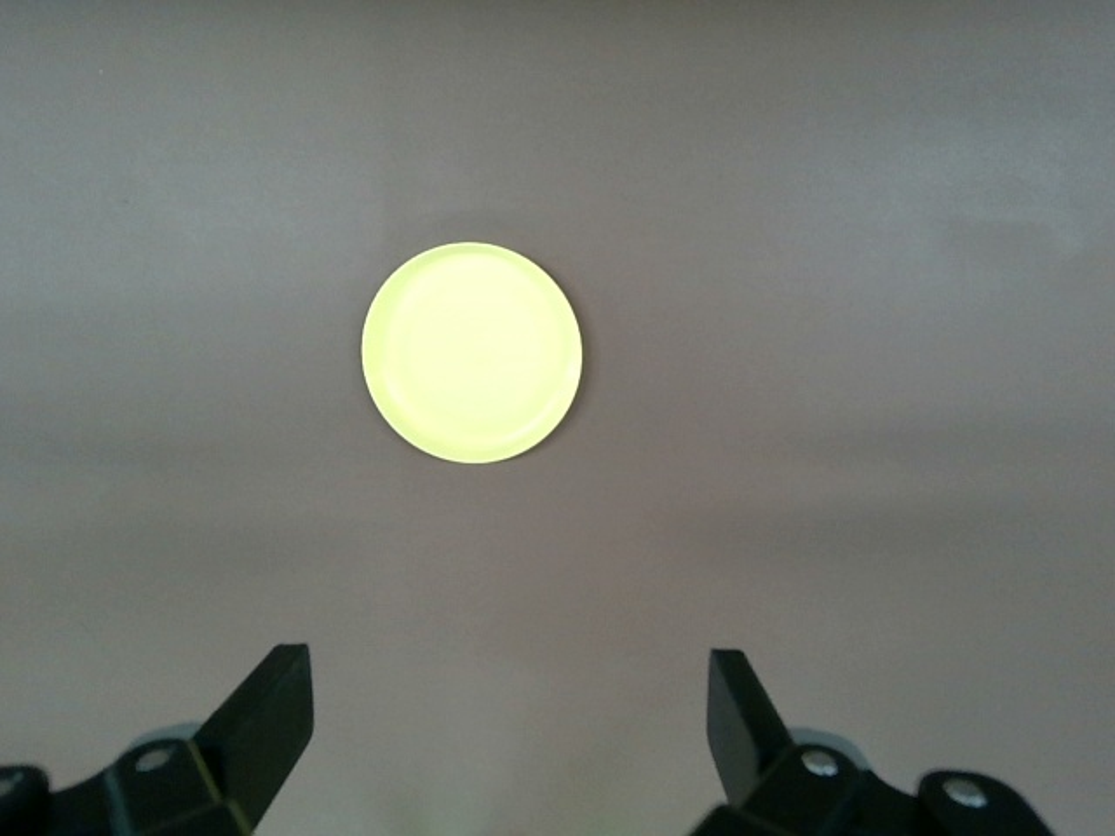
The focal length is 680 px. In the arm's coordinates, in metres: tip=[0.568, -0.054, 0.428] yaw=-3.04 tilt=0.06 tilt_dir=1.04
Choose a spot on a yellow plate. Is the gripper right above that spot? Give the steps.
Yellow plate: at (473, 354)
Where the gripper would land: (562, 409)
Gap right in the picture ≈ -0.077 m
Gap up in the picture ≈ 0.047 m
Picture right, in the arm's axes = (cos(yaw), sin(yaw)) = (cos(-3.04), sin(-3.04)) = (-0.995, -0.101)
Picture up, in the arm's axes = (-sin(yaw), cos(yaw)) = (0.101, -0.995)
Move = gap right * picture right + gap up * picture up = -0.077 * (-0.995, -0.101) + 0.047 * (0.101, -0.995) = (0.081, -0.039) m
New position = tip + move = (0.568, -0.054) + (0.081, -0.039) = (0.649, -0.093) m
Length of the move = sqrt(0.081^2 + (-0.039)^2) = 0.090 m
Lined up (within 0.02 m)? 0.090 >= 0.02, so no
